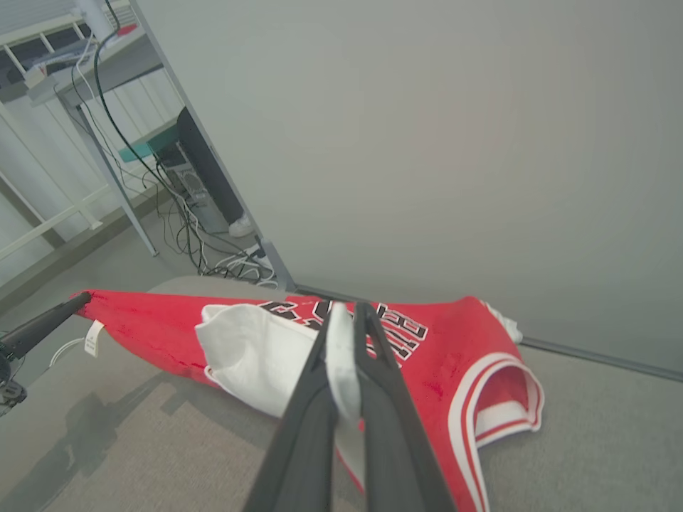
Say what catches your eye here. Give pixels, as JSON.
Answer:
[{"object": "garment", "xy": [432, 342]}]

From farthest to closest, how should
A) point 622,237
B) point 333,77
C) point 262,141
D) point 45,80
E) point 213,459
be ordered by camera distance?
point 45,80 > point 262,141 > point 333,77 > point 622,237 > point 213,459

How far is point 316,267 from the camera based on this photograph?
2.946ft

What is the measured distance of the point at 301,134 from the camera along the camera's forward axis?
64.0 centimetres

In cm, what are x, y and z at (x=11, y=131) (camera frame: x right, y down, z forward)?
(-154.0, -57.9, 160.3)

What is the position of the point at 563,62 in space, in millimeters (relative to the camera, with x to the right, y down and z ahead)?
(238, -207, 366)

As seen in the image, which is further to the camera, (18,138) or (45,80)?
(18,138)

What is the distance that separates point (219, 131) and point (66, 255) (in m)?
1.510

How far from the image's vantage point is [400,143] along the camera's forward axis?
54.2cm

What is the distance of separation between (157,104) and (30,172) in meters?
0.715

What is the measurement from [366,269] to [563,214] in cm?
41.4

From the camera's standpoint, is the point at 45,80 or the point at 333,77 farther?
the point at 45,80

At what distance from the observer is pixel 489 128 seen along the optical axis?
17.90 inches

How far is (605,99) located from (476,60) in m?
0.146

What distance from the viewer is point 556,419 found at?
0.275m

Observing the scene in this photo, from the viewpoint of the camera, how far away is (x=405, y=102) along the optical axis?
494 mm

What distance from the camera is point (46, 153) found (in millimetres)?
1706

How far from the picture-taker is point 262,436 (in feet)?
1.107
